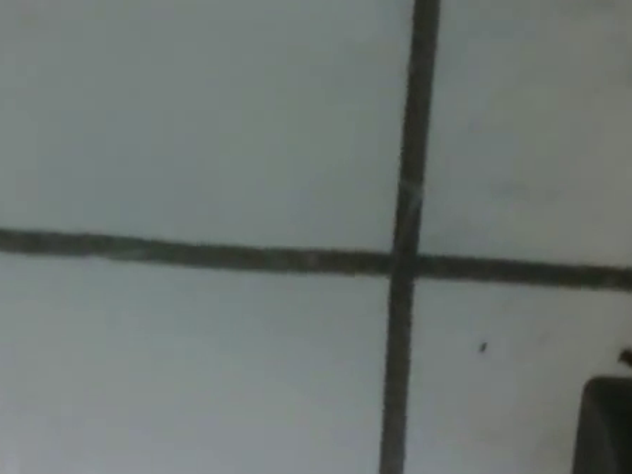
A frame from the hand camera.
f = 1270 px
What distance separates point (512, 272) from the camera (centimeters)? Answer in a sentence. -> Seen from the camera, point (512, 272) lies at a depth of 12.6cm.
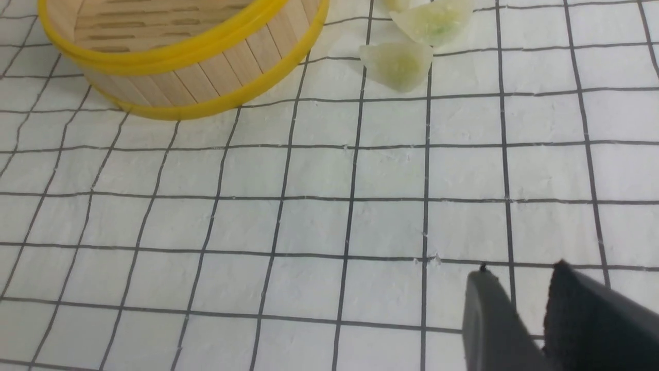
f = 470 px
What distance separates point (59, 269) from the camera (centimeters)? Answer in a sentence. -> Seen from the camera, point (59, 269) lies at a depth of 32.4cm.
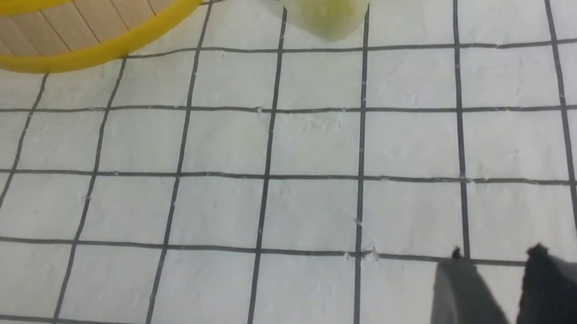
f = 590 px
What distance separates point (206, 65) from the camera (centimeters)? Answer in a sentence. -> Seen from the camera, point (206, 65) lies at a depth of 34.1cm.
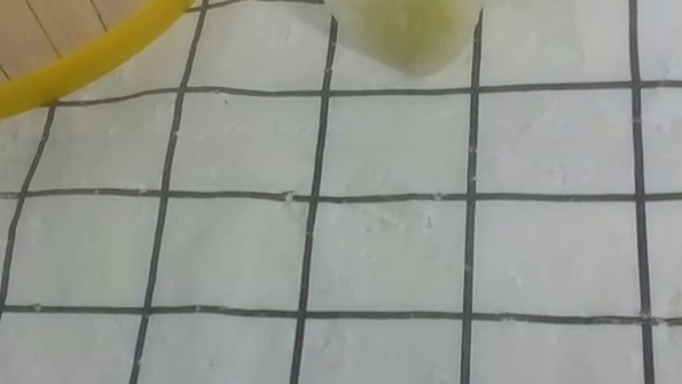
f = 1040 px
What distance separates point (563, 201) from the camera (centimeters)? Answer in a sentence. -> Seen from the camera, point (563, 201) lies at a depth of 30.8cm.
